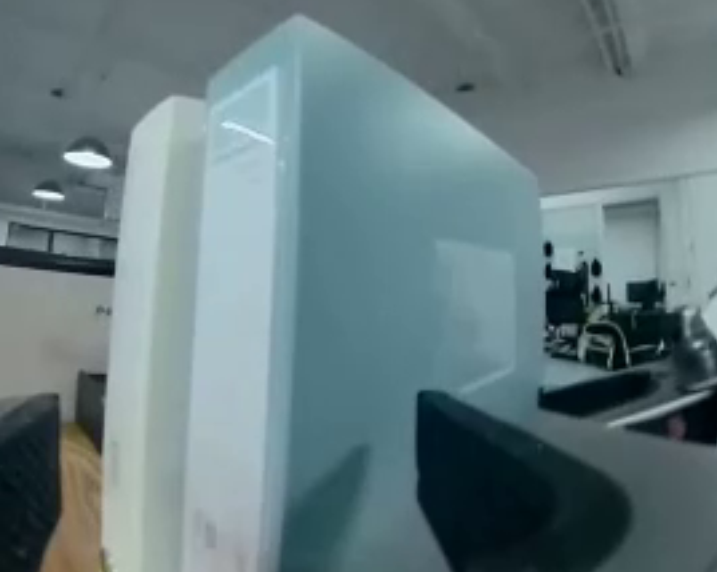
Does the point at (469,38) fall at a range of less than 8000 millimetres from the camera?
Yes.
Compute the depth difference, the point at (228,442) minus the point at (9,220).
Approximately -4427 millimetres.
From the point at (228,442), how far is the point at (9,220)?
Approximately 6844 millimetres.
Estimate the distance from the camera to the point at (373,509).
Approximately 132 millimetres.
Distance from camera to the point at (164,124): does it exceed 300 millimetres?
No.
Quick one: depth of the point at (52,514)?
Approximately 65 millimetres.
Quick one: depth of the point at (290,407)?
Approximately 104 millimetres.
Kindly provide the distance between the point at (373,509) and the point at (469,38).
Approximately 4605 millimetres.
